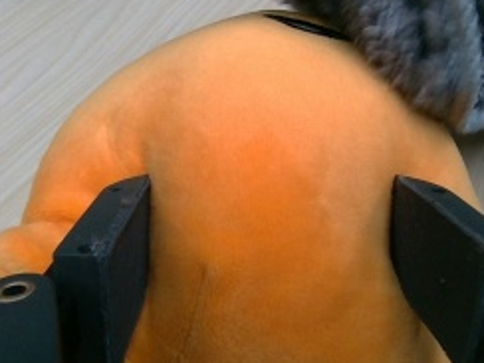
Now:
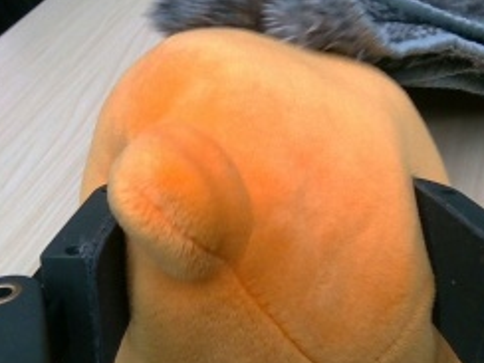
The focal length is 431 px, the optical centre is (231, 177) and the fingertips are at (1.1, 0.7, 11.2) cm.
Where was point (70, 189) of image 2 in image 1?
[64, 118]
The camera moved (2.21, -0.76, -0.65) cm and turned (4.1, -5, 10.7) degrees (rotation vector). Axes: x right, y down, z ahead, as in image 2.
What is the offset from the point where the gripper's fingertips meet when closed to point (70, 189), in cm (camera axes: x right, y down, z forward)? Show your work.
Same point in image 1: (64, 118)
Lens distortion: small
Without the rotation = (64, 118) rotated by (-4.1, 5, -10.7) degrees = (102, 178)
Parallax in x = 102 − 70 = 32 px
Pixels from centre = 102 − 231 = -129 px
Depth = (focal length × move right − pixels from centre × move ahead) / parallax = (431 × 2.21 − (-129) × (-0.65)) / 32 = (952.51 − 83.85) / 32 = 868.66 / 32 = 27.1 cm
Right of the camera = (x − centre x) × depth / focal length = (70 − 231) × 27.1 / 431 = -10.1 cm
Down from the camera = (y − centre y) × depth / focal length = (189 − 177) × 27.1 / 431 = 0.8 cm
Offset = (right, down, depth) − fingertips = (-10.1, 0.8, 27.1) − (1.1, 0.7, 11.2) = (-11.2, 0.1, 15.9) cm
Would closing now pinch that exact spot? no
